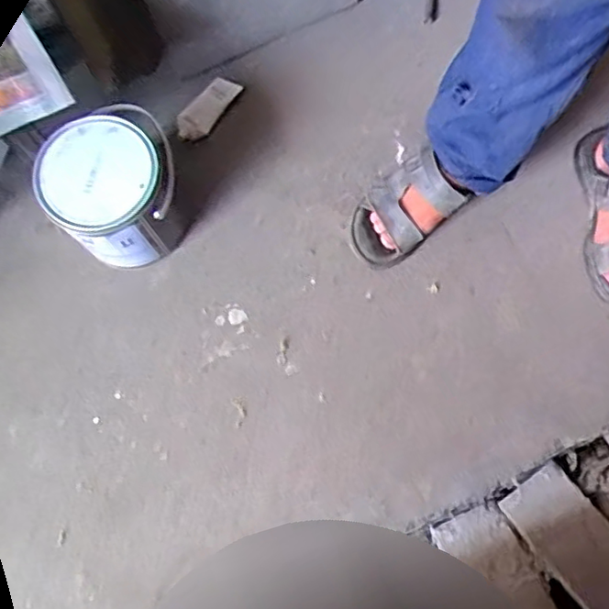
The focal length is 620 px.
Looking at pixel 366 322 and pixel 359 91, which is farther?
pixel 359 91

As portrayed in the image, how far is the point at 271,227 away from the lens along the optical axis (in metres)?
0.901

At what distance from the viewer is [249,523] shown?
0.816 m

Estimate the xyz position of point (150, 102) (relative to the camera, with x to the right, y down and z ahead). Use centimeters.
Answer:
(-23.5, -30.9, 94.2)

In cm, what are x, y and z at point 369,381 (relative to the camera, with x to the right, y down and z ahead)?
(8.9, 10.5, 84.5)

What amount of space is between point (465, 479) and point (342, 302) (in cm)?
28.7

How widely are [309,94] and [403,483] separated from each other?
629 mm

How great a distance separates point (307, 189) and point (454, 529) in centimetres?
52.3

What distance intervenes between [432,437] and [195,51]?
64.3cm

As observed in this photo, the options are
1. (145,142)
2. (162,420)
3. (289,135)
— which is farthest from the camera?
(289,135)

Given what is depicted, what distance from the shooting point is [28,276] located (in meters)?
0.882

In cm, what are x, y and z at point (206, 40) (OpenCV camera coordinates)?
(-14.3, -38.5, 90.1)

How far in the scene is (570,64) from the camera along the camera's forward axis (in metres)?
0.630

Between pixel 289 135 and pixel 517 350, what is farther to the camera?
pixel 289 135

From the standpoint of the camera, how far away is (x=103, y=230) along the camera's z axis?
75.4 centimetres

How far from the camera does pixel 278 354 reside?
85.1cm

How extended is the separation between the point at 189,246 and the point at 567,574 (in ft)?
2.257

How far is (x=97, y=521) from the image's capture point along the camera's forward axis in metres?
0.829

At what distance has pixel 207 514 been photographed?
82.0 cm

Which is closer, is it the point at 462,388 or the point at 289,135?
the point at 462,388

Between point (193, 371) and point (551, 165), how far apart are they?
23.53 inches

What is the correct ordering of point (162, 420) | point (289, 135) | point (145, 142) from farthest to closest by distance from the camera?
point (289, 135), point (162, 420), point (145, 142)

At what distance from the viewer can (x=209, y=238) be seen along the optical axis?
0.894 m
